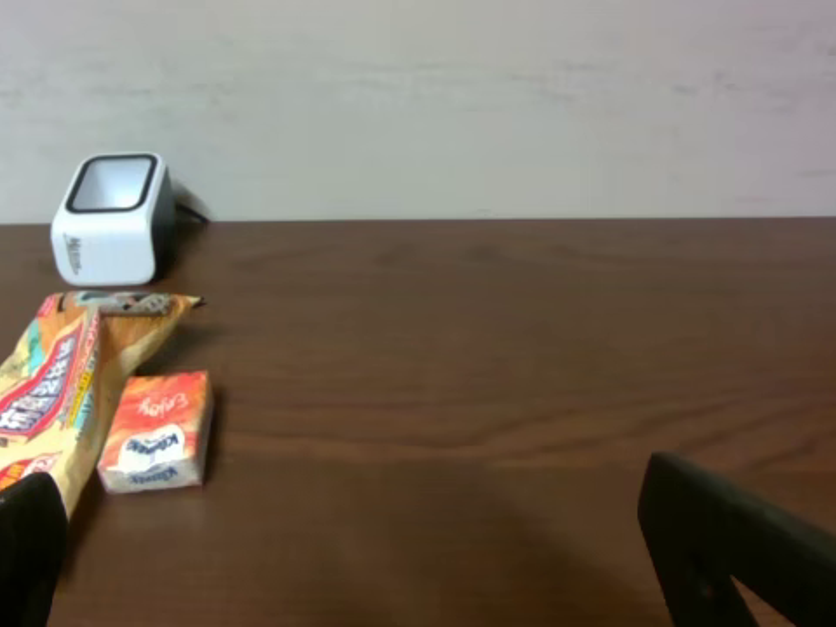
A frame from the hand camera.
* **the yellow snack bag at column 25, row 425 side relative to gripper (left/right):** Left.
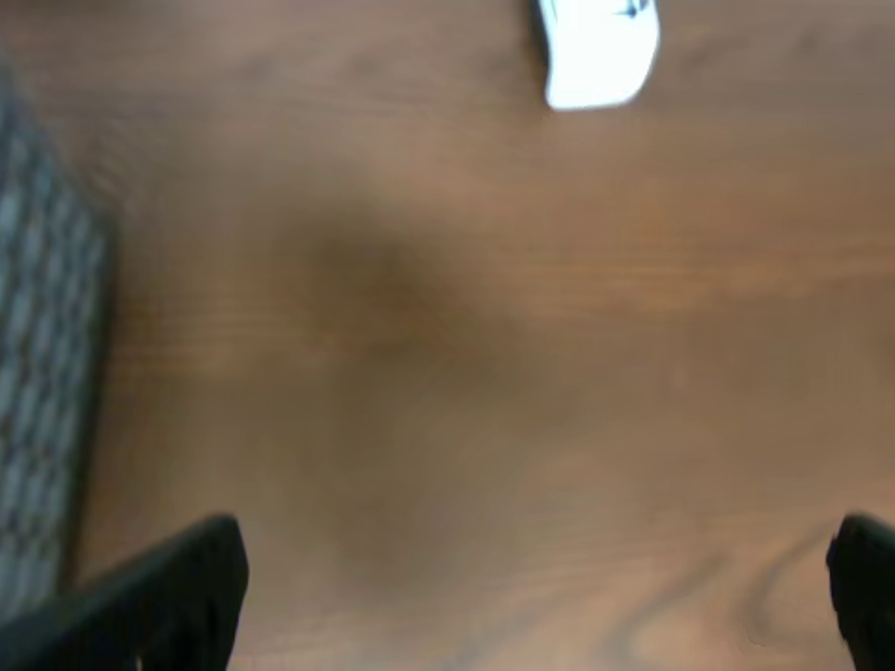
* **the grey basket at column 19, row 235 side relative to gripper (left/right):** Left.
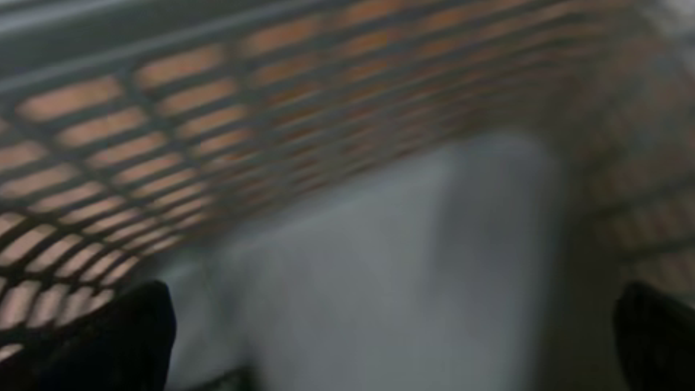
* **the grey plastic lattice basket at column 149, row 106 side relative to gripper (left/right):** Left.
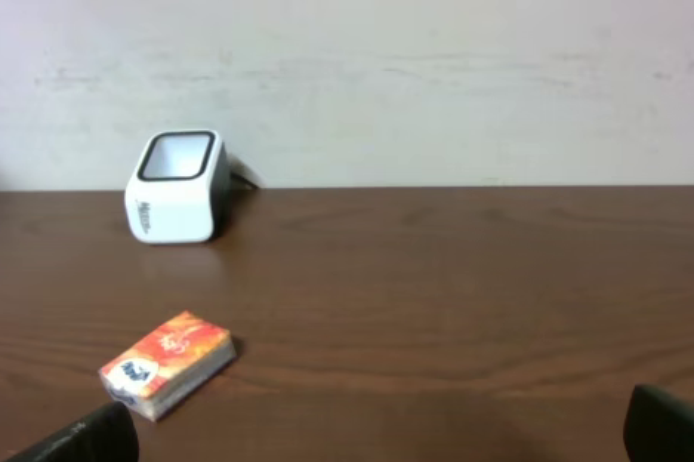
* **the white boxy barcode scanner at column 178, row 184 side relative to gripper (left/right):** Left.
